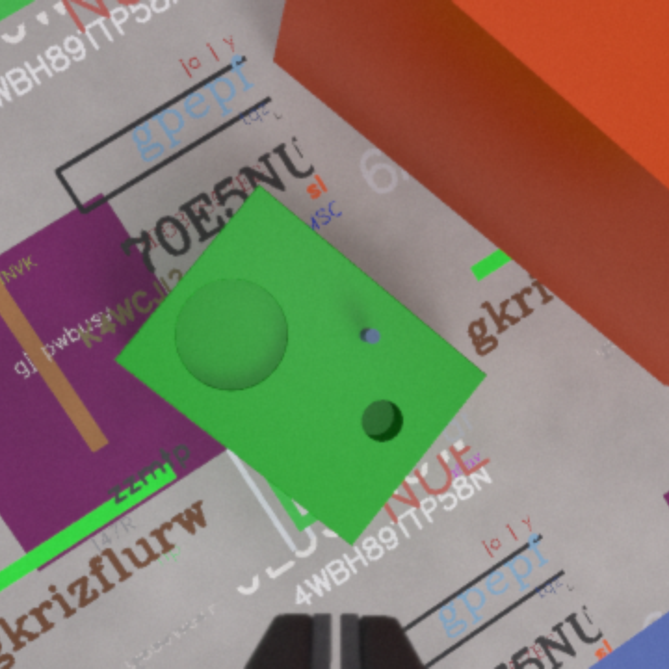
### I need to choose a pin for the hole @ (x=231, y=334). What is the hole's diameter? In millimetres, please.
38 mm

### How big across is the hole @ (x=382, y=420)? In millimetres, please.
15 mm

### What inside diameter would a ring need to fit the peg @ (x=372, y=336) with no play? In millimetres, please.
5 mm

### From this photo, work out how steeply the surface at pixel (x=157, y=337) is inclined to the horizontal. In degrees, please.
0°

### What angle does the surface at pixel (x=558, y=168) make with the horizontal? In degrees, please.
90°

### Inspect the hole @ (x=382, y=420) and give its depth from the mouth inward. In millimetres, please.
16 mm

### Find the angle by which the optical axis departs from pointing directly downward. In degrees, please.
8°

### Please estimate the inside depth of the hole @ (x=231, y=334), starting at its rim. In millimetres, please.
4 mm

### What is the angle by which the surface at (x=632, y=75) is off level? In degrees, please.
0°

